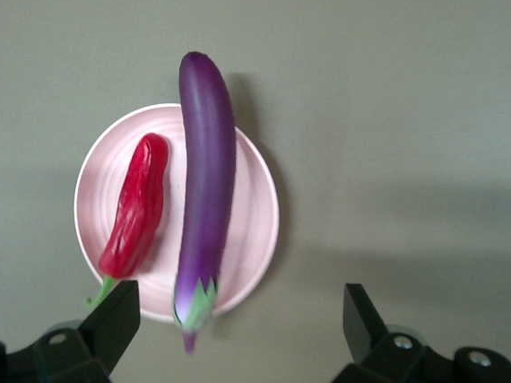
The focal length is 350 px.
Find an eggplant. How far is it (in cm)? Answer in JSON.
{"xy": [204, 194], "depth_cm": 26.4}
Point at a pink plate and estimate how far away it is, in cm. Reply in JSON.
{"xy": [259, 222], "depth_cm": 31.3}
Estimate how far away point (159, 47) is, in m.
0.338
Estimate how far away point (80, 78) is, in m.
0.355
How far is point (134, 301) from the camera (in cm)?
14.6
